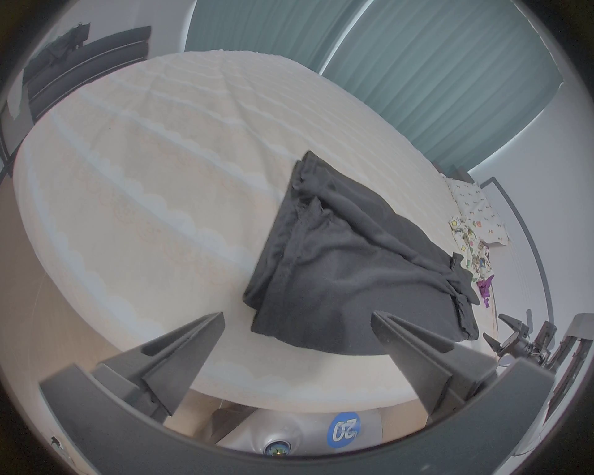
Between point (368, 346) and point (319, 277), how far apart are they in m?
0.082

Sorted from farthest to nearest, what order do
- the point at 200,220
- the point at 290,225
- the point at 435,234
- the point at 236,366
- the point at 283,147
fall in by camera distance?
the point at 435,234
the point at 283,147
the point at 290,225
the point at 200,220
the point at 236,366

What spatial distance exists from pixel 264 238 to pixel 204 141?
137 mm

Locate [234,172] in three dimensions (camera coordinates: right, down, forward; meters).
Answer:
(-0.063, -0.067, 0.152)

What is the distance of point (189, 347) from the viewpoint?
0.054 m

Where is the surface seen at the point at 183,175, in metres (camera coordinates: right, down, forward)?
(-0.105, -0.058, 0.125)

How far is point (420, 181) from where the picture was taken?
19.77 inches

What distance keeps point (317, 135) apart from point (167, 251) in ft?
0.969

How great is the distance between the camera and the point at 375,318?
0.086 metres

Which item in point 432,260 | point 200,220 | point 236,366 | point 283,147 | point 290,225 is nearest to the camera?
point 236,366

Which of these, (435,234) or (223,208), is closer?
(223,208)

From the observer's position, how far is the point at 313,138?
259 millimetres

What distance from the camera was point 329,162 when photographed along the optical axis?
0.241 metres

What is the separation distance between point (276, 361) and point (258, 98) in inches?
15.75

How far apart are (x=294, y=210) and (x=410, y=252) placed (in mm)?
187

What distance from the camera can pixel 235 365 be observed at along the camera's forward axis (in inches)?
3.29

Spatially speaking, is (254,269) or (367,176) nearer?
(254,269)

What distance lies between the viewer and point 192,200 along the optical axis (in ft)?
0.394

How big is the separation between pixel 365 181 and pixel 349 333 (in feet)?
0.812

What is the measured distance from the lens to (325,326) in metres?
0.113

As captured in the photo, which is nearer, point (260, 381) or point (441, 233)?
point (260, 381)

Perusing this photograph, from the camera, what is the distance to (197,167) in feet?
0.443

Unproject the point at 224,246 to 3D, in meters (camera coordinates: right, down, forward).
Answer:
(-0.055, 0.007, 0.117)
